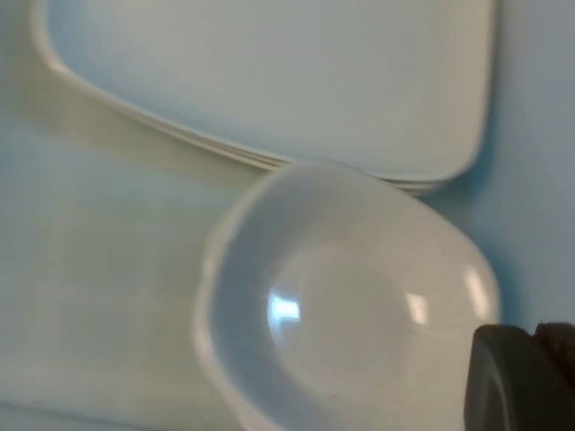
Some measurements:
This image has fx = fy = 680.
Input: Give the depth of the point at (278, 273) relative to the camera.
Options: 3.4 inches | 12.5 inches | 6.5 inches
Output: 12.5 inches
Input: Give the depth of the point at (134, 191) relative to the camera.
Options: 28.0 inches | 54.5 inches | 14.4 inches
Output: 14.4 inches
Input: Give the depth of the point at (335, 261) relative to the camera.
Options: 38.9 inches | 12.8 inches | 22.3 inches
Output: 12.8 inches
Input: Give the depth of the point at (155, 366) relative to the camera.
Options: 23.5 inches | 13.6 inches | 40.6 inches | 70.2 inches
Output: 13.6 inches
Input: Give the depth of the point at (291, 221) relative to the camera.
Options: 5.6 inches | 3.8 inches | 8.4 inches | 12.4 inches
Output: 12.4 inches
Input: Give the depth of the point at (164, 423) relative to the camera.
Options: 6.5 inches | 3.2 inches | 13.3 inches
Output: 13.3 inches
